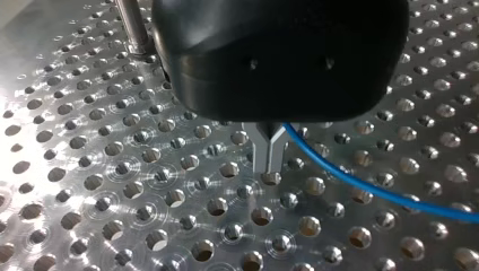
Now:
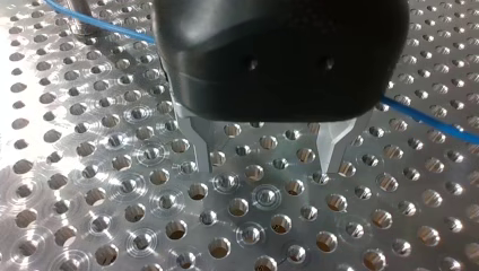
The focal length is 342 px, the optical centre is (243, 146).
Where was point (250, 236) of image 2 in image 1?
[381, 218]
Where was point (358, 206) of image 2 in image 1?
[473, 171]
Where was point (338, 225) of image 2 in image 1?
[461, 193]
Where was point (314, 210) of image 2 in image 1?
[433, 183]
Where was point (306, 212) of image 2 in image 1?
[425, 186]
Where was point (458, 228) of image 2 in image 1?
out of view
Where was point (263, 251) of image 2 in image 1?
[400, 230]
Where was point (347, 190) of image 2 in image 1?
[456, 158]
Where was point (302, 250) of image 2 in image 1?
[436, 222]
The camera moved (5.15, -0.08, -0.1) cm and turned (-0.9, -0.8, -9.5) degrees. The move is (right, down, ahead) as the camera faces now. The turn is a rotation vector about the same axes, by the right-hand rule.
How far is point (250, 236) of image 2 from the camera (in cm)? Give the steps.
Match in image 1: (381, 218)
Lens distortion: small
Corrected for the turn = (381, 218) rotated by (0.9, 0.8, 9.5) degrees = (373, 235)
Disparity in x = 373 - 250 = 123 px
Pixels from centre = 373 - 243 = 130 px
Depth = (focal length * move right - pixels from centre * move ahead) / disparity = (342 * 5.15 - 130 * (-0.1)) / 123 = (1761.3 - (-13)) / 123 = 1774.3 / 123 = 14.4 cm
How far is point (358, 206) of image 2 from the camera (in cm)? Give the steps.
Match in image 1: (473, 171)
Lens distortion: small
Corrected for the turn = (473, 171) rotated by (0.9, 0.8, 9.5) degrees = (473, 204)
Disparity in x = 473 - 358 = 115 px
Pixels from centre = 473 - 243 = 230 px
Depth = (focal length * move right - pixels from centre * move ahead) / disparity = (342 * 5.15 - 230 * (-0.1)) / 115 = (1761.3 - (-23)) / 115 = 1784.3 / 115 = 15.5 cm
